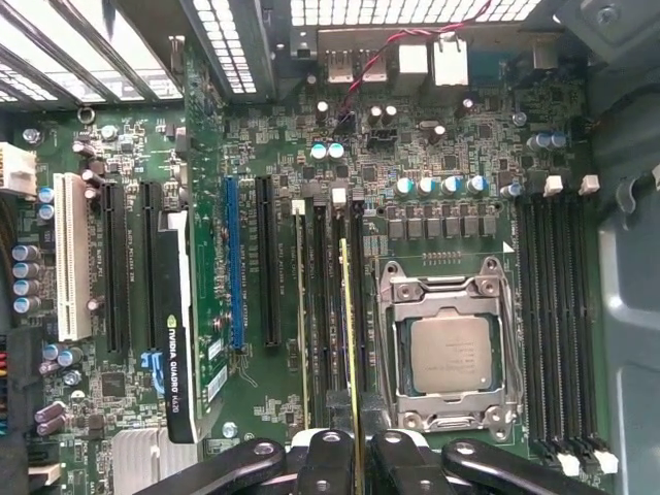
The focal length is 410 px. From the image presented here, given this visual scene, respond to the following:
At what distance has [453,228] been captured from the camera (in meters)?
0.22

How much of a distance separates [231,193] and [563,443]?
0.23 meters

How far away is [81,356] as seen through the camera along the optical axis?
0.22 meters

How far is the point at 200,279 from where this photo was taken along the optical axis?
6.24 inches

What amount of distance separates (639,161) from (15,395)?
329mm

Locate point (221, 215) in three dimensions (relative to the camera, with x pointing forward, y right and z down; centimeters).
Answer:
(19.6, -5.1, -1.8)

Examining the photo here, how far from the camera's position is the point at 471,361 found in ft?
0.72

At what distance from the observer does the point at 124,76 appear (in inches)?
7.47

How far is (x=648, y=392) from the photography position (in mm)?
204

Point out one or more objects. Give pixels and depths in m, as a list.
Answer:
- processor socket [446,356]: 0.219 m
- graphics card [177,321]: 0.153 m

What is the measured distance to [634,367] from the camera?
0.692 feet

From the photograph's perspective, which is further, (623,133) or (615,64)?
(623,133)

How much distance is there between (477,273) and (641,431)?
0.376 feet

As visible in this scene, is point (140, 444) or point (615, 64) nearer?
point (615, 64)

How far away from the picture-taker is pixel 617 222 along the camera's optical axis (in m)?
0.22

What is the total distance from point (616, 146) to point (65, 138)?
29.8 centimetres

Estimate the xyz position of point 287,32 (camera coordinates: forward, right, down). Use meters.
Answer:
(0.194, -0.020, -0.106)

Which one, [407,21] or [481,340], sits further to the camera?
[481,340]
